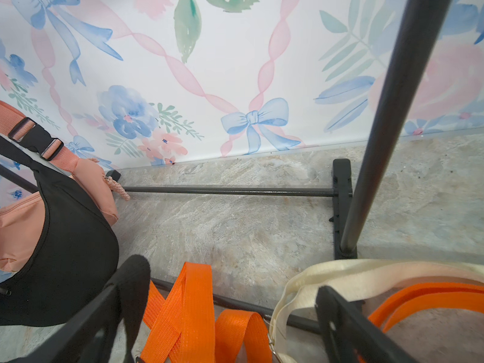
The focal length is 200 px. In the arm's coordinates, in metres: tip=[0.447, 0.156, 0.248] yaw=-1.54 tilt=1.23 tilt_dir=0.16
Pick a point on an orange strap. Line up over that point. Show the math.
Orange strap: pixel (188, 337)
Spot straight below the gripper: (285, 350)
Gap right in the picture ≈ -0.097 m
Gap up in the picture ≈ 0.007 m
Picture right, in the arm's axes = (cos(yaw), sin(yaw)) = (cos(-1.54), sin(-1.54)) = (0.031, -1.000)
Picture up, in the arm's axes = (-sin(yaw), cos(yaw)) = (1.000, 0.031)
Move = gap right × picture right + gap up × picture up = -0.097 × (0.031, -1.000) + 0.007 × (1.000, 0.031) = (0.004, 0.097) m
New position = tip + move = (0.447, 0.156) + (0.004, 0.097) = (0.451, 0.253) m
Length of the move = √(0.004² + 0.097²) = 0.097 m
Lined up already (within 0.02 m)? 0.097 ≥ 0.02, so no
